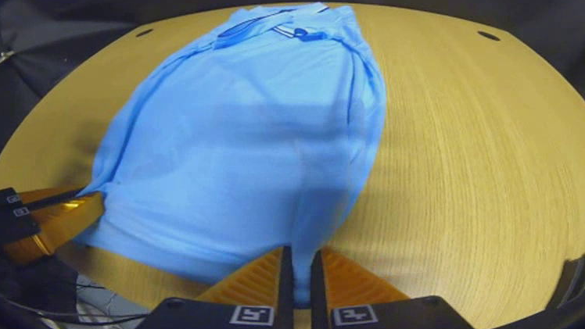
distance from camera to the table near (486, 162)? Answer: 17.9 cm.
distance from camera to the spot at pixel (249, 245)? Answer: 16.2 cm.
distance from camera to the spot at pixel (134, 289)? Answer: 14.4 cm.
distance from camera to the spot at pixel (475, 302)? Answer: 11.0 cm.
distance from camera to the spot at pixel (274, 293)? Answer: 9.3 cm.
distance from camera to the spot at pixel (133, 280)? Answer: 14.9 cm.
